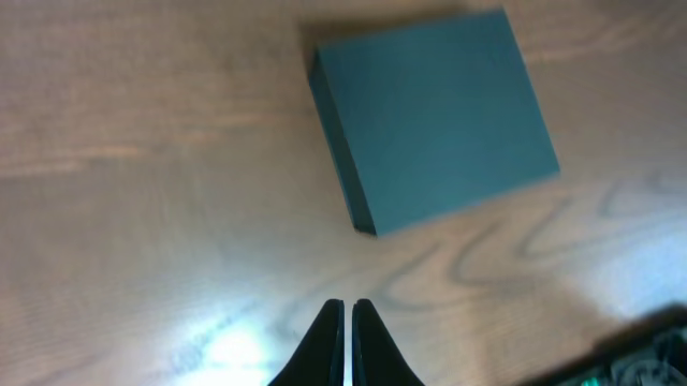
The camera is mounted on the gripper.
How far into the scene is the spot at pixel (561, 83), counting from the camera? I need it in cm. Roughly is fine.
46

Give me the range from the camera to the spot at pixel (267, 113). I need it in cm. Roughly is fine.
38

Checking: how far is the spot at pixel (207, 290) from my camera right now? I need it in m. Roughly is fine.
0.36

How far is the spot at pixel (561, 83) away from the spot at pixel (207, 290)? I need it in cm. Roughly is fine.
51

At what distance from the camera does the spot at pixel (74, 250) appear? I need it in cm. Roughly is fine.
33

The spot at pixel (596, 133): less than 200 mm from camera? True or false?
False

